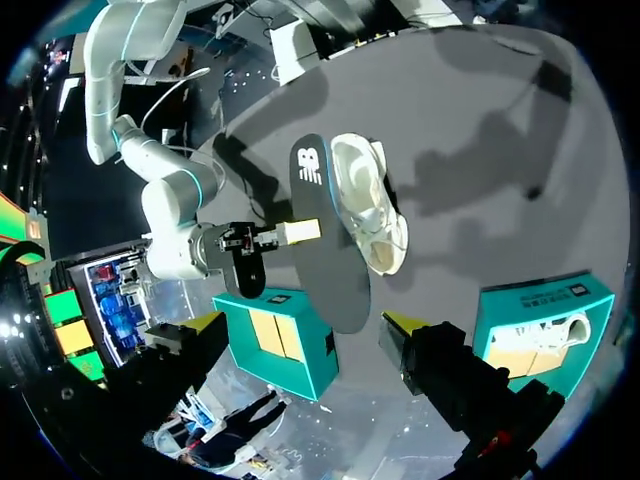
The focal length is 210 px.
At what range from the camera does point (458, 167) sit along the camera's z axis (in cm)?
32.7

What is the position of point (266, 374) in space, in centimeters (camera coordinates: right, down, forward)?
(-15.5, 47.2, 61.4)

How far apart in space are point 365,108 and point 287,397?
3001mm

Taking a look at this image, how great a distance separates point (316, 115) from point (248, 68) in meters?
1.857

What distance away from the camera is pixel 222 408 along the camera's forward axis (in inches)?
138.08

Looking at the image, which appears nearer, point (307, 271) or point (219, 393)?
point (307, 271)

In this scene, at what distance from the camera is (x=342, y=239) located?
0.240 meters

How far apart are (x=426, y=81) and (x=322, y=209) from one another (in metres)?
0.386

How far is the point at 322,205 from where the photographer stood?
24.9 centimetres

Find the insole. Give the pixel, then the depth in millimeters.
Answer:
[325,235], 250 millimeters

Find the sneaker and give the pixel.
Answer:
[369, 200]

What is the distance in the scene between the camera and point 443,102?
30.5 cm

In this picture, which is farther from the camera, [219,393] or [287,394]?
[219,393]

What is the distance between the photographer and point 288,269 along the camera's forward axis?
0.618m

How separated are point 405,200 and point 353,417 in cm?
236.5

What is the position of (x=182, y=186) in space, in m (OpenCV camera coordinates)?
(-0.238, -0.096, 0.332)

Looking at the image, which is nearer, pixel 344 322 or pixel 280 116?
pixel 344 322

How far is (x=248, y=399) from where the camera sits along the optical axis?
2800 millimetres

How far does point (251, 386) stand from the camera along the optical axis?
2.570 metres
